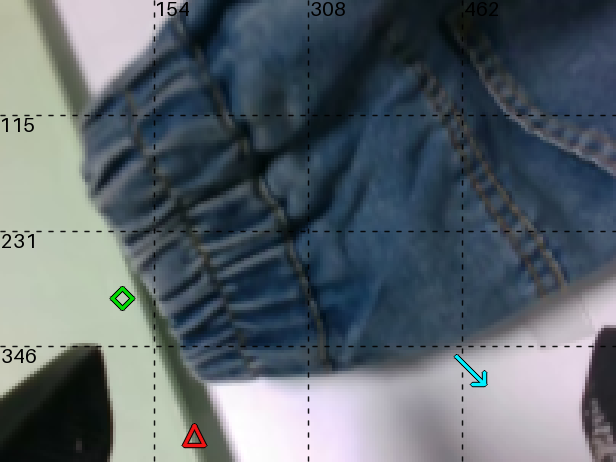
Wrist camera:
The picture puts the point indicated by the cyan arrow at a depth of 20.9 cm.
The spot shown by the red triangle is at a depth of 23.7 cm.
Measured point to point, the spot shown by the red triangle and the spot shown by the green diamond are 5.8 cm apart.
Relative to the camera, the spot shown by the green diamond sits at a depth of 25.5 cm.
